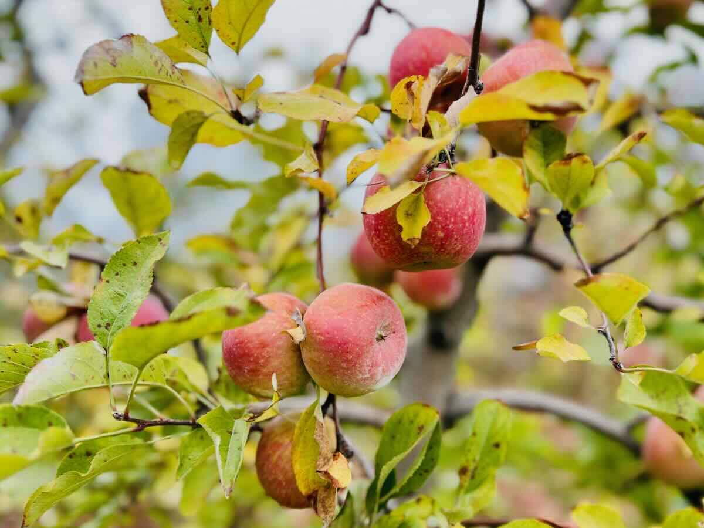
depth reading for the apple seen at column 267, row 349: 58.0 centimetres
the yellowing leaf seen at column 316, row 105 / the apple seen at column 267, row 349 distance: 15.7 centimetres
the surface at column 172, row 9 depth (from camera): 56.3 centimetres
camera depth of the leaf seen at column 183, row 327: 46.7 centimetres
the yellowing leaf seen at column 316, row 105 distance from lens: 56.1 centimetres
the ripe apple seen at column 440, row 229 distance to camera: 53.9 centimetres
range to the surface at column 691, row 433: 58.5 centimetres
